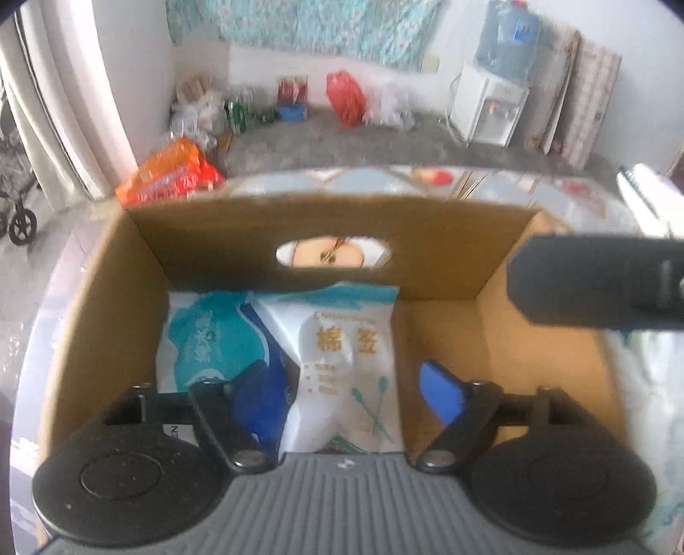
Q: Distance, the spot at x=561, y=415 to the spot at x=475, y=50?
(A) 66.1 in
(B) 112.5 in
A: A
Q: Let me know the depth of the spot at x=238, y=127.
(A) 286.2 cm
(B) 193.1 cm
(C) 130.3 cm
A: C
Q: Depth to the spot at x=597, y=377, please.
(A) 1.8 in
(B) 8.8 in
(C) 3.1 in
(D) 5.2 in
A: D
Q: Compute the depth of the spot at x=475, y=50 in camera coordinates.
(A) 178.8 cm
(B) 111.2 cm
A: B
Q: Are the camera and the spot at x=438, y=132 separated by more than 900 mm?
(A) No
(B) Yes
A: B
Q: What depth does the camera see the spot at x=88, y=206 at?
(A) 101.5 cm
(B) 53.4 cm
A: A
